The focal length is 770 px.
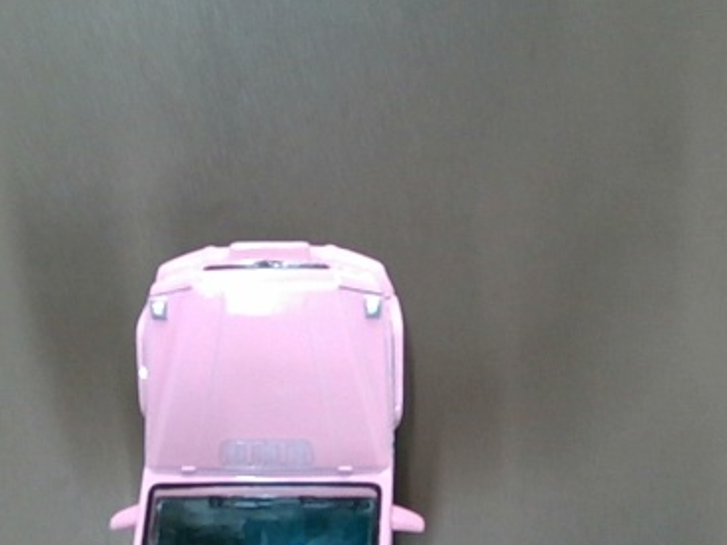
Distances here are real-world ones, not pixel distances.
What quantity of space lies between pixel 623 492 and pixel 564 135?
3.06 inches

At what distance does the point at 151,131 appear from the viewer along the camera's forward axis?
153 mm

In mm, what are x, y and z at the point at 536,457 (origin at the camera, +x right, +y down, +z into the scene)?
(37, 40, 164)

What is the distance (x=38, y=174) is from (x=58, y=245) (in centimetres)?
1.4

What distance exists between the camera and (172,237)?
0.155 metres

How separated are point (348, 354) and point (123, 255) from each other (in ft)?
0.171

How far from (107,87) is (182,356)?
0.058 metres

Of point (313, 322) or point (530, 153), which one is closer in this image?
point (313, 322)

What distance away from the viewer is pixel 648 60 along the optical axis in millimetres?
158

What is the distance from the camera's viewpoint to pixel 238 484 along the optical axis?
136 millimetres

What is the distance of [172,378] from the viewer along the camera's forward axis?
13.4cm

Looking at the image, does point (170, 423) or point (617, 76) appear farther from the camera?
point (617, 76)

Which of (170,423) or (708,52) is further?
(708,52)

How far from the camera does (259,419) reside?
137 mm

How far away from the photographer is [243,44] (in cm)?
15.5

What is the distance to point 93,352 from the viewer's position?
155 mm

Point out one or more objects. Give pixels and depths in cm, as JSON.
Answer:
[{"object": "pink hood", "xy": [271, 395], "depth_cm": 13.7}]

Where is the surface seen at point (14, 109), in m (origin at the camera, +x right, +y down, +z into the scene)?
(-0.069, -0.032, 0.151)
